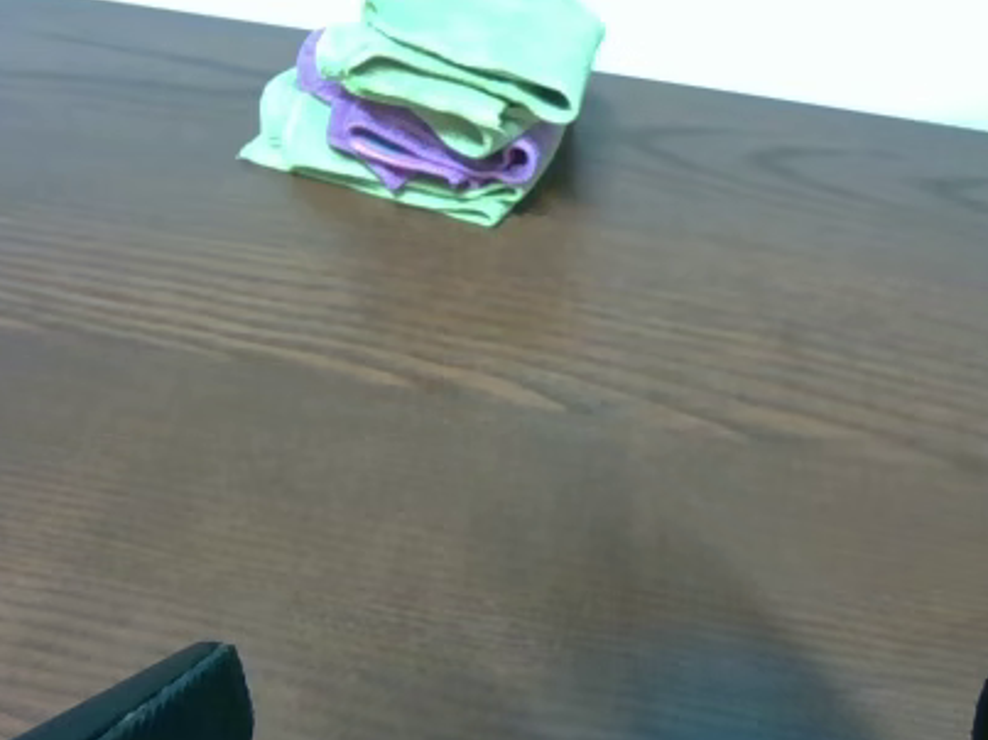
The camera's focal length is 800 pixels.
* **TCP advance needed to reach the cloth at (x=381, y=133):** 33 centimeters
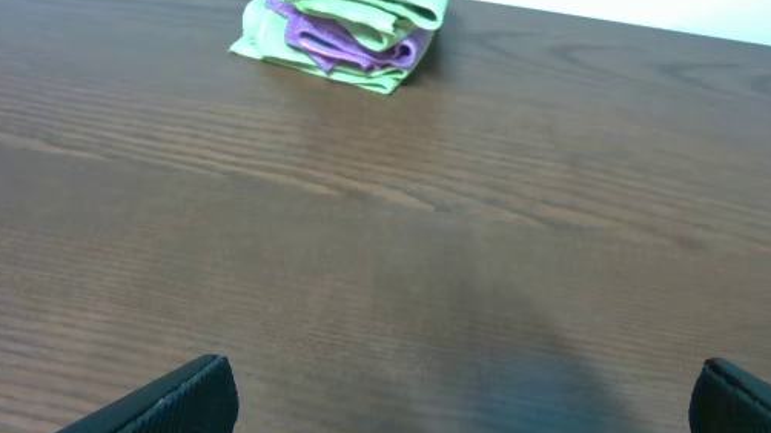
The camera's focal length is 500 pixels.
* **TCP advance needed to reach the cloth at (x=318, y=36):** 33 centimeters
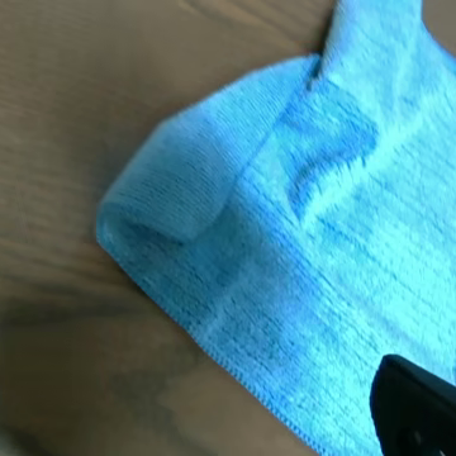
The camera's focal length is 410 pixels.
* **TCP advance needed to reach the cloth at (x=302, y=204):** 14 centimeters
